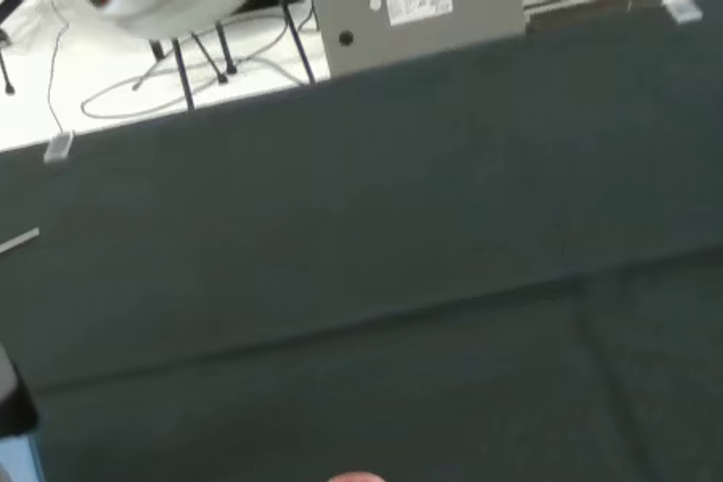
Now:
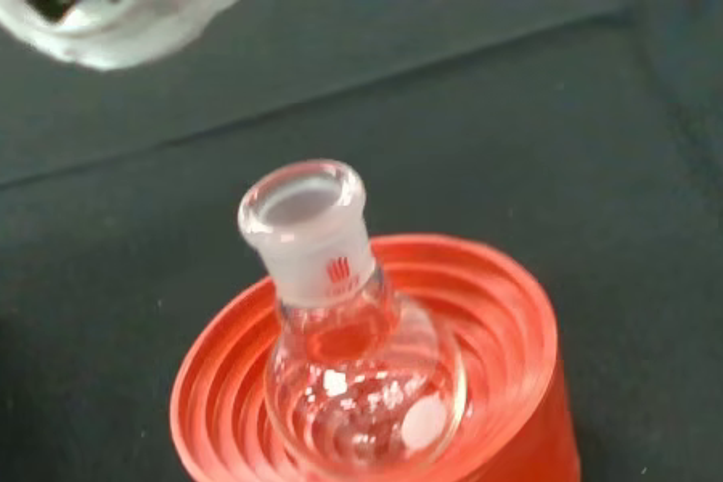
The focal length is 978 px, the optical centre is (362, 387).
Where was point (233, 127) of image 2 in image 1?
[258, 344]
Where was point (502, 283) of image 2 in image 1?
out of view
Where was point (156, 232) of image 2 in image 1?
[199, 437]
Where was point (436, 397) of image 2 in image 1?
out of view
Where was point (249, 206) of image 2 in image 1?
out of view
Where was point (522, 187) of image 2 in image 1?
[490, 424]
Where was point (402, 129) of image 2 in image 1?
[396, 361]
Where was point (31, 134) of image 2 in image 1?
[86, 333]
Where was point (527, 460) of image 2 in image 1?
out of view
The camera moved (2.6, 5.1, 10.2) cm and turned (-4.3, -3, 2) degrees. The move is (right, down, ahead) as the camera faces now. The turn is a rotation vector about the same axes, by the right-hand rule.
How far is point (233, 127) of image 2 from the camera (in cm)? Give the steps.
Match in image 1: (258, 344)
Lens distortion: small
Corrected for the turn = (258, 344) rotated by (4.3, 3, -2) degrees = (306, 273)
Parallax in y = 273 − 127 = 146 px
Pixels from centre = 273 − 387 = -114 px
Depth = (focal length × move down − pixels from centre × move ahead) ÷ parallax = (978 × 5.1 − (-114) × 10.2) ÷ 146 = (4987.8 − (-1162.8)) ÷ 146 = 6150.6 ÷ 146 = 42.1 cm
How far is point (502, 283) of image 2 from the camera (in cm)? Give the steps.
Match in image 1: out of view, so can't triangulate
Depth by eye ≈ 24.2 cm
